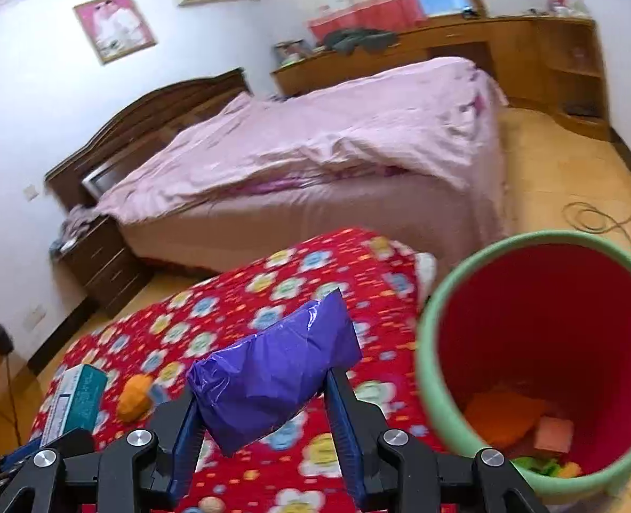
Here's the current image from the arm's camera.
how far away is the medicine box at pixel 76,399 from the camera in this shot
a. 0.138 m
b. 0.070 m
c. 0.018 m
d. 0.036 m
a
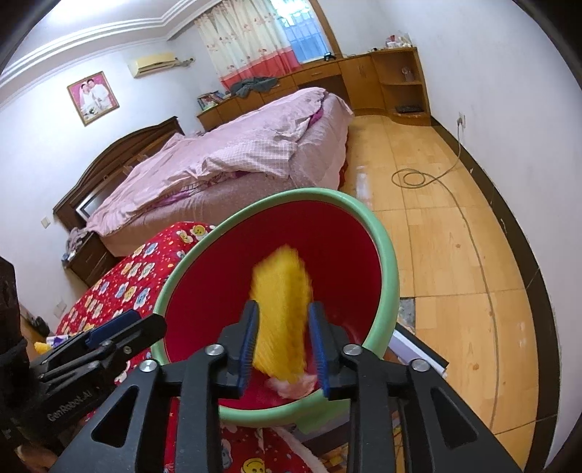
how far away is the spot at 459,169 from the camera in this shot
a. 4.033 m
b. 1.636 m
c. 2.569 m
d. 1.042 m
d
